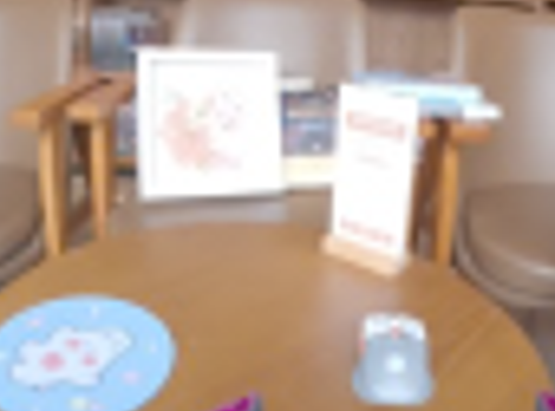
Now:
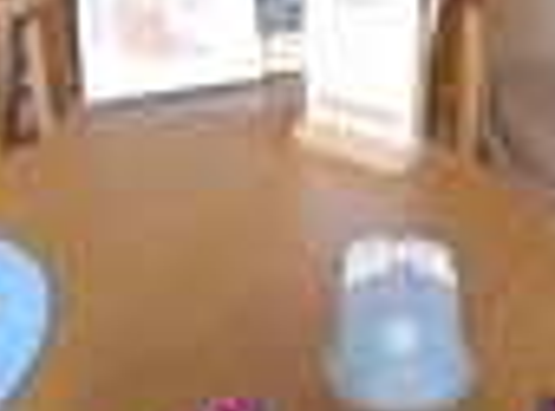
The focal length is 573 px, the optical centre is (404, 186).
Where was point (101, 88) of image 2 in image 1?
[153, 188]
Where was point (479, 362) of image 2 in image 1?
[439, 383]
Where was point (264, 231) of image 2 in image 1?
[308, 308]
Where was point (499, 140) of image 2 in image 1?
[467, 251]
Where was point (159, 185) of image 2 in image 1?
[233, 274]
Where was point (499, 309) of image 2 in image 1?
[451, 359]
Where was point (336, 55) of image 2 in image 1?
[355, 195]
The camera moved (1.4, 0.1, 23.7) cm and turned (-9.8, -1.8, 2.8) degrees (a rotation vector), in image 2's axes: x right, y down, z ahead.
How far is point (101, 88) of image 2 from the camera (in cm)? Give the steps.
Same point in image 1: (153, 188)
Lens distortion: too large to triangulate
Estimated depth ≈ 75.3 cm
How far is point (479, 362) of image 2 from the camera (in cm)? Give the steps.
Same point in image 1: (439, 383)
Lens distortion: too large to triangulate
Estimated depth ≈ 29.0 cm
